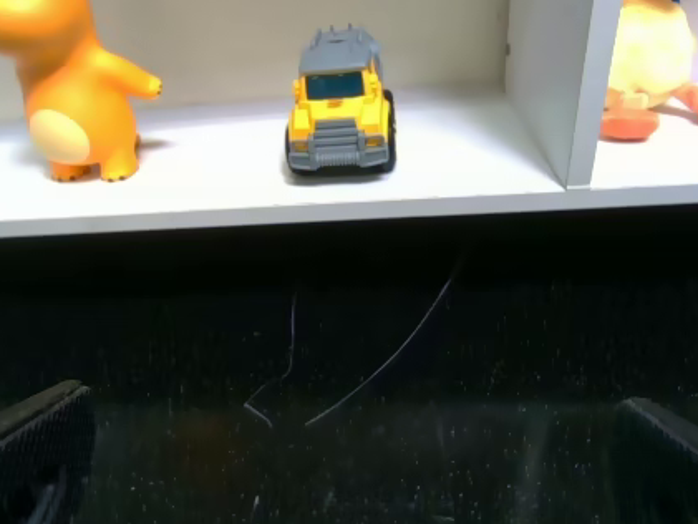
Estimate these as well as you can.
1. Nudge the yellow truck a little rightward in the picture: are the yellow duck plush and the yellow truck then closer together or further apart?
closer together
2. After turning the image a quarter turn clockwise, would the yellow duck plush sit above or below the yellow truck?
below
